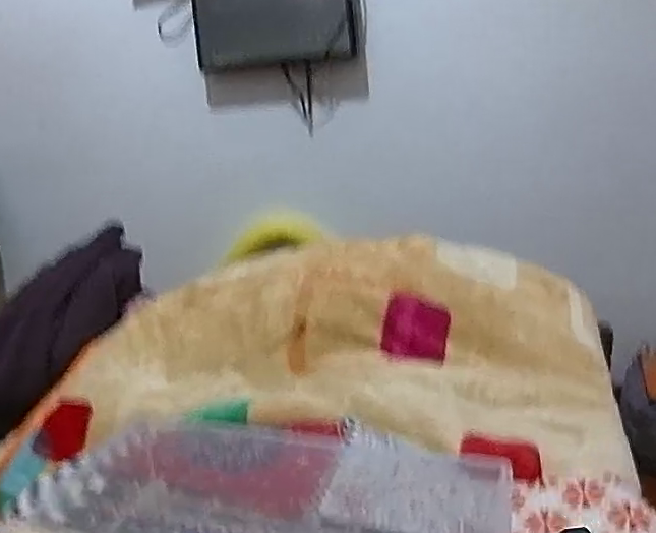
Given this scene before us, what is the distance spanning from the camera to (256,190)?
1655 millimetres

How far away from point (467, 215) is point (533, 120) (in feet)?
0.986

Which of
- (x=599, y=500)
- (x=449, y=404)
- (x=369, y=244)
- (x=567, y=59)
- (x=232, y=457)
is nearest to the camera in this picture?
(x=232, y=457)

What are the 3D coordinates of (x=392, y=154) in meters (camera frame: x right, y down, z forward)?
(0.163, -0.286, 1.576)

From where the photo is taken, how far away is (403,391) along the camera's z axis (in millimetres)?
681

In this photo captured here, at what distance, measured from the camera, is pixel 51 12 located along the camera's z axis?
1.592 meters

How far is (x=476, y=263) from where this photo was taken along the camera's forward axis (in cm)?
86.8

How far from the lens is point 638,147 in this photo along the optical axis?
1.463m

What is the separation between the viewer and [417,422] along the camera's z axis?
642 mm

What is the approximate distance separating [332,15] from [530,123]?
0.546 meters

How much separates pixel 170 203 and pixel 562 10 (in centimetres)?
116.1

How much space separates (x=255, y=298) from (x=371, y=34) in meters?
0.929

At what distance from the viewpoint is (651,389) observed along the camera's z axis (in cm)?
130.4

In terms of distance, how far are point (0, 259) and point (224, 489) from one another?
172.3 centimetres

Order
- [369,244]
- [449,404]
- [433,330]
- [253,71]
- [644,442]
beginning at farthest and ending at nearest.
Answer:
1. [253,71]
2. [644,442]
3. [369,244]
4. [433,330]
5. [449,404]

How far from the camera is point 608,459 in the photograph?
1.994 ft

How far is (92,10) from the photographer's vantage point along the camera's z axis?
1.576 meters

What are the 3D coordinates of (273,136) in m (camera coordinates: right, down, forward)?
(-0.138, -0.339, 1.611)

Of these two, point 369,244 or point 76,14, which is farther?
point 76,14

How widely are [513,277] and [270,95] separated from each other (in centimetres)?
94.3

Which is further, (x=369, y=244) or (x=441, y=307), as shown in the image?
(x=369, y=244)

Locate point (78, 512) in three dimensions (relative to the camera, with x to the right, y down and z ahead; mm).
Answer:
(-186, 181, 418)

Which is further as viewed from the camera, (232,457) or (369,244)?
(369,244)
